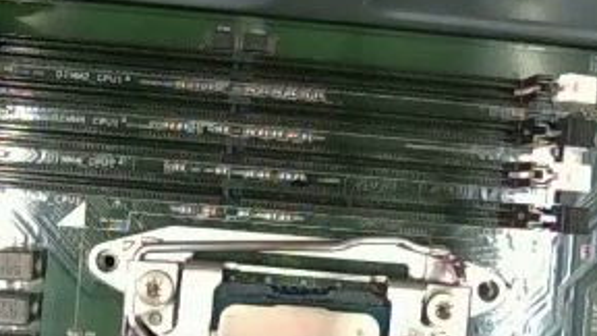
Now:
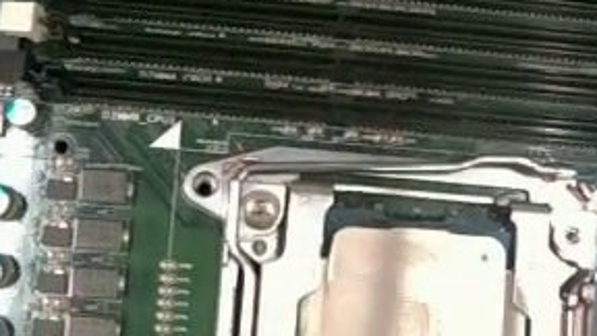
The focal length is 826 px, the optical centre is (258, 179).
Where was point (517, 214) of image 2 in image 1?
[392, 291]
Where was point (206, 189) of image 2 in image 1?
[108, 264]
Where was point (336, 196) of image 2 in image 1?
[226, 273]
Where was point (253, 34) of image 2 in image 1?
[153, 120]
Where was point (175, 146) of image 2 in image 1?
[80, 224]
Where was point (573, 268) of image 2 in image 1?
out of view
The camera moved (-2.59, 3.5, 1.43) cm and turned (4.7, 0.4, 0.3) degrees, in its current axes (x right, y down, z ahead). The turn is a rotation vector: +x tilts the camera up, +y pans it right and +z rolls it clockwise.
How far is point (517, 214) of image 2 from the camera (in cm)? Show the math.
Match in image 1: (392, 291)
Lens distortion: small
Without the rotation = (392, 291) rotated by (-4.7, -0.4, -0.3) degrees = (389, 360)
Disparity in y = 360 - 214 = 146 px
Pixels from centre = 360 - 179 = 181 px
Depth = (focal length · move down - pixels from centre · move ahead) / disparity = (826 · 3.5 - 181 · 1.43) / 146 = (2891 - 258.83) / 146 = 2632.17 / 146 = 18.0 cm
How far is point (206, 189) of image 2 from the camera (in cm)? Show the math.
Match in image 1: (108, 264)
Lens distortion: small
Without the rotation = (108, 264) rotated by (-4.7, -0.4, -0.3) degrees = (101, 334)
Disparity in y = 334 - 189 = 145 px
Pixels from centre = 334 - 179 = 155 px
Depth = (focal length · move down - pixels from centre · move ahead) / disparity = (826 · 3.5 - 155 · 1.43) / 145 = (2891 - 221.65) / 145 = 2669.35 / 145 = 18.4 cm
